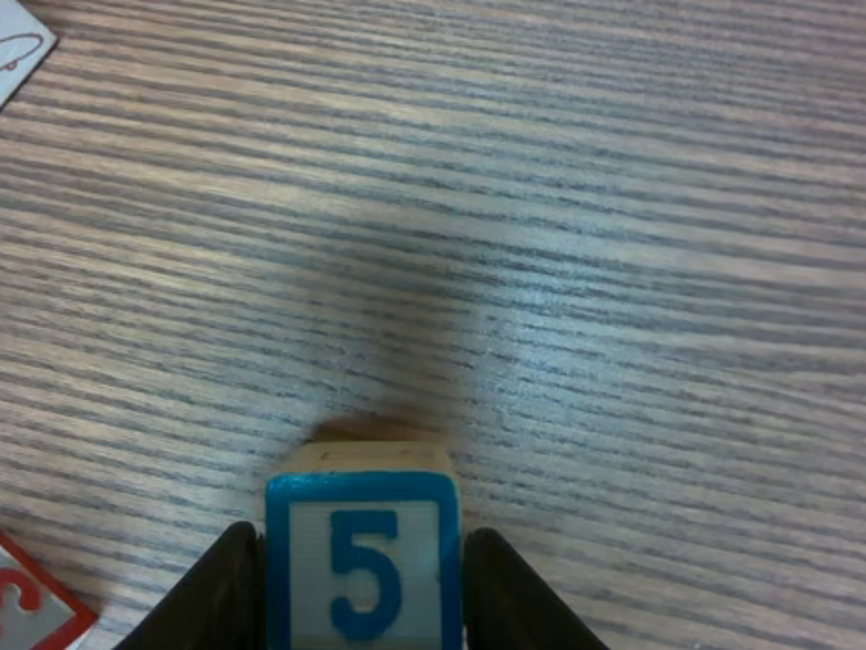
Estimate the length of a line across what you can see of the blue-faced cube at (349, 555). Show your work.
True span ≈ 2.8 cm
Opposite edges: (266, 555), (459, 555)
Apparent span = 459 - 266 = 193 px
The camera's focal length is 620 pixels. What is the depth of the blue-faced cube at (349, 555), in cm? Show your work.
Distance from the camera = focal length · true span / apparent span = 620 · 2.8 / 193 = 9.0 cm
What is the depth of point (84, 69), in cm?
13.0
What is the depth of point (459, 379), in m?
0.124
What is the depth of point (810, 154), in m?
0.122
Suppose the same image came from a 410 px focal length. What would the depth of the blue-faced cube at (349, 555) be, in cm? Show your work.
Distance from the camera = focal length · true span / apparent span = 410 · 2.8 / 193 = 5.9 cm
